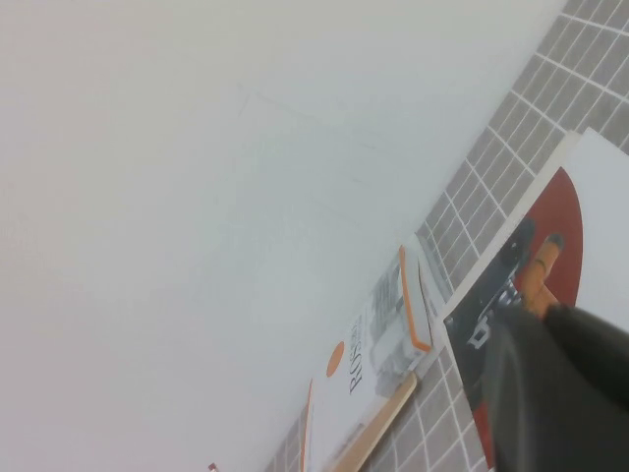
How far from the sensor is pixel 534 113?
62.1 centimetres

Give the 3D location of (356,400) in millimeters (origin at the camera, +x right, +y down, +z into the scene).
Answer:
(54, 171, 644)

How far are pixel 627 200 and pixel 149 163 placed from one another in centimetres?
55.1

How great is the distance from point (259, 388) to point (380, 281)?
31.5 cm

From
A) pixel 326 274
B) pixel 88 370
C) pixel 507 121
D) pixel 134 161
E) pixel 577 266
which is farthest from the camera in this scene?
pixel 88 370

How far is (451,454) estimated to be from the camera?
492 millimetres

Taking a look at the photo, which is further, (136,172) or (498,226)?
(136,172)

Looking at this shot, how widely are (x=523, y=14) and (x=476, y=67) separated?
0.241ft

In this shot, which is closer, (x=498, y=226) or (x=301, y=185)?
(x=498, y=226)

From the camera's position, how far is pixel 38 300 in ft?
2.784

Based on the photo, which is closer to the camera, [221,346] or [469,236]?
[469,236]

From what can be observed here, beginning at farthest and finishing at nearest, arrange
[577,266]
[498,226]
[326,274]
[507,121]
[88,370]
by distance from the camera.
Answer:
1. [88,370]
2. [326,274]
3. [507,121]
4. [498,226]
5. [577,266]

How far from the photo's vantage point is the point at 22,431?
38.01 inches

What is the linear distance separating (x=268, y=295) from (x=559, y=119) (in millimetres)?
446

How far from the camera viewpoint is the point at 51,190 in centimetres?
76.9

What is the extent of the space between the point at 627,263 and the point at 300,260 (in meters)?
0.501

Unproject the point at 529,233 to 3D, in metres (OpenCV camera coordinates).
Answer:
(0.176, -0.007, 0.473)

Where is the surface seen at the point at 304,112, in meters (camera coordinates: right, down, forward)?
(-0.003, -0.158, 0.722)

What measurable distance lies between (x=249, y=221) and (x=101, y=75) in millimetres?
251

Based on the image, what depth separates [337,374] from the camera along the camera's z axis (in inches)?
29.05

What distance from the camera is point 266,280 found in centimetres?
83.1

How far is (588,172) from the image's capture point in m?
0.434

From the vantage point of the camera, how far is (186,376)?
0.917m
